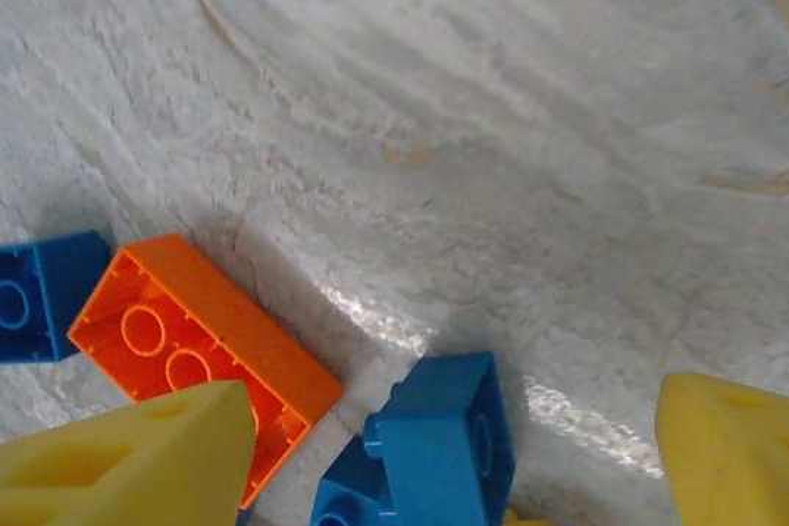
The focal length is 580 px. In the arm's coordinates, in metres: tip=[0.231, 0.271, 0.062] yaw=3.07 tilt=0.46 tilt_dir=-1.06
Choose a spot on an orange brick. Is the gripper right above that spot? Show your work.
Orange brick: at (197, 348)
Where the gripper would land: (506, 320)
Gap right in the image ≈ -0.072 m
Gap up in the image ≈ -0.005 m
Image right, in the arm's axes = (cos(yaw), sin(yaw)) = (cos(3.07), sin(3.07)) = (-0.997, 0.072)
Image up, in the arm's axes = (-sin(yaw), cos(yaw)) = (-0.072, -0.997)
Move = gap right · image right + gap up · image up = -0.072 · (-0.997, 0.072) + (-0.005) · (-0.072, -0.997) = (0.072, 0.000) m
Target = tip + move = (0.231, 0.271) + (0.072, 0.000) = (0.303, 0.271) m
Distance to move = √(0.072² + 0.000²) = 0.072 m
Lined up (within 0.02 m)? 0.072 ≥ 0.02, so no
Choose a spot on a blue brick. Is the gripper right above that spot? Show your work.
Blue brick: at (440, 444)
Where the gripper would land: (506, 320)
Gap right in the image ≈ -0.009 m
Gap up in the image ≈ -0.016 m
Image right, in the arm's axes = (cos(yaw), sin(yaw)) = (cos(3.07), sin(3.07)) = (-0.997, 0.072)
Image up, in the arm's axes = (-sin(yaw), cos(yaw)) = (-0.072, -0.997)
Move = gap right · image right + gap up · image up = -0.009 · (-0.997, 0.072) + (-0.016) · (-0.072, -0.997) = (0.010, 0.015) m
Target = tip + move = (0.231, 0.271) + (0.010, 0.015) = (0.241, 0.286) m
Distance to move = √(0.010² + 0.015²) = 0.018 m
Lined up (within 0.02 m)? 0.018 < 0.02, so yes
